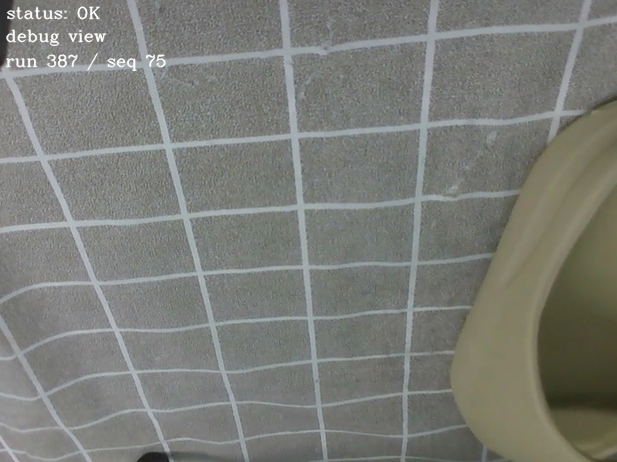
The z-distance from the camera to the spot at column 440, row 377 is 43.7 cm.
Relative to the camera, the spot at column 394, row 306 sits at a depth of 38.6 cm.
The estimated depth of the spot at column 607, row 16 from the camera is 26.8 cm.
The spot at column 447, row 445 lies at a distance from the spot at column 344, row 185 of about 24.2 cm.
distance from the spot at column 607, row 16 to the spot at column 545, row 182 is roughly 6.7 cm
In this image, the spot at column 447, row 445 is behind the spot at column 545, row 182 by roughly 19.0 cm.
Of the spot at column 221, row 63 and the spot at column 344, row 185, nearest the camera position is the spot at column 221, row 63.
